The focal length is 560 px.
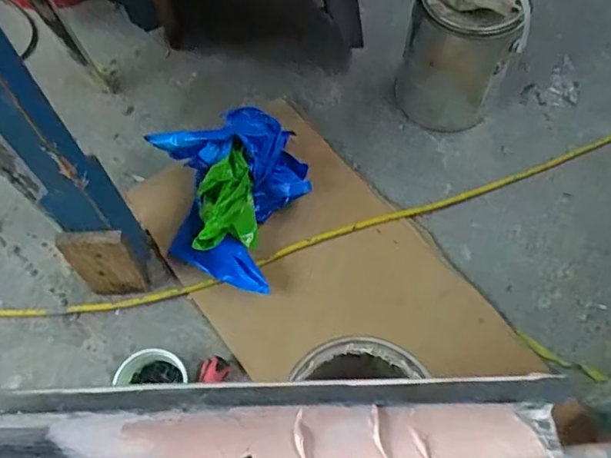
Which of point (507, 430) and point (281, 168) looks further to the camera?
point (281, 168)

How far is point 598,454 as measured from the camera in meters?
0.263

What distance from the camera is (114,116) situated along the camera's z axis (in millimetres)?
972

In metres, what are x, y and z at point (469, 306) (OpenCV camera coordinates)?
(0.230, 0.109, 0.780)

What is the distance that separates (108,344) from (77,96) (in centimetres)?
45.6

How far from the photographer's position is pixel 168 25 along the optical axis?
100.9 cm

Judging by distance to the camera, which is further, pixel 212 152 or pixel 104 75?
pixel 104 75

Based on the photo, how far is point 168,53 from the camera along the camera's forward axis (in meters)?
1.016

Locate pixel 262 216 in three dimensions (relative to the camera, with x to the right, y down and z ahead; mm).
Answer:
(-65, -19, 827)

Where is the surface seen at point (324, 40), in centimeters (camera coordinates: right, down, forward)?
(3.4, -34.3, 100.9)

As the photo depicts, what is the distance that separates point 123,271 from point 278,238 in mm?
222

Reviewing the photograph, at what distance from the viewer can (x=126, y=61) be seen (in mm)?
1014

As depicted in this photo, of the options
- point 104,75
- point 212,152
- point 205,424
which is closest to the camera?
point 205,424

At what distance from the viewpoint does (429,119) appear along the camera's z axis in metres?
0.944

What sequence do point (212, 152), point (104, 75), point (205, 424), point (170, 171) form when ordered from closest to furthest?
point (205, 424) → point (212, 152) → point (170, 171) → point (104, 75)

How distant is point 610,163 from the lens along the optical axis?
2.932ft

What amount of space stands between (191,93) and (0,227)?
0.385 meters

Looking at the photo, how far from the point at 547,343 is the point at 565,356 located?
0.027m

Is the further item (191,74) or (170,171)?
(191,74)

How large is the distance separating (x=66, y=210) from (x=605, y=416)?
67.1cm

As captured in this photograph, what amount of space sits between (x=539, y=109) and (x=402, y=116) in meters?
0.233

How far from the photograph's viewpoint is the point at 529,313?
31.35 inches

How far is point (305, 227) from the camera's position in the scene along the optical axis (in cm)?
83.5
